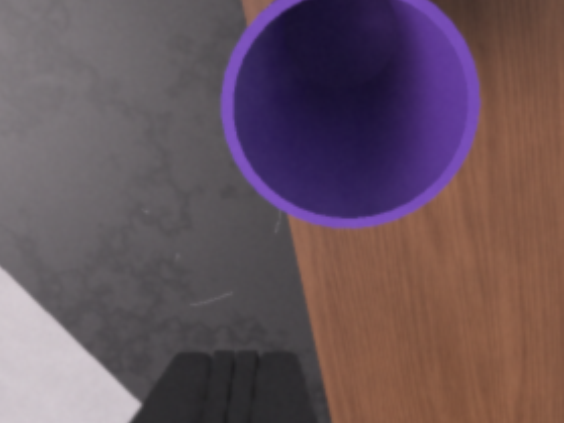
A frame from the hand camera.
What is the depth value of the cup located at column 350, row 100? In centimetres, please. I'd estimate 29.3 cm.
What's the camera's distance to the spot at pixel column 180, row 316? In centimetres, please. It's 35.3 cm away.
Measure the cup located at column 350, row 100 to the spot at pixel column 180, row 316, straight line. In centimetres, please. ~12.5 cm
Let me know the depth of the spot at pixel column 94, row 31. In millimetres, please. The depth is 304 mm.
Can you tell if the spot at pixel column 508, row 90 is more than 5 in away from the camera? Yes.
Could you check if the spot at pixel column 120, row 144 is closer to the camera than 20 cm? No.
